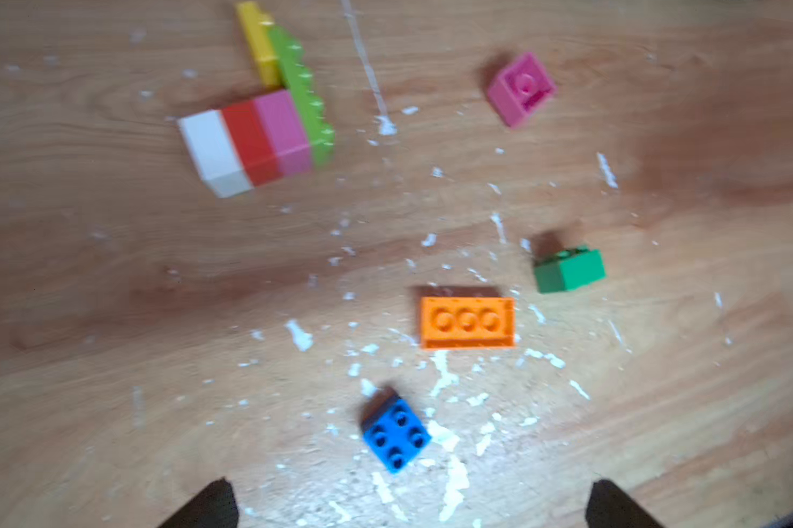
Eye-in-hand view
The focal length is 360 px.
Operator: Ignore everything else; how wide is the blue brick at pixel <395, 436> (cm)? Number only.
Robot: 3.1
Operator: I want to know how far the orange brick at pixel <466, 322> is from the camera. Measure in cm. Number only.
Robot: 23.9
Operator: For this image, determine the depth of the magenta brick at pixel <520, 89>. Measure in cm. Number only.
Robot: 24.3
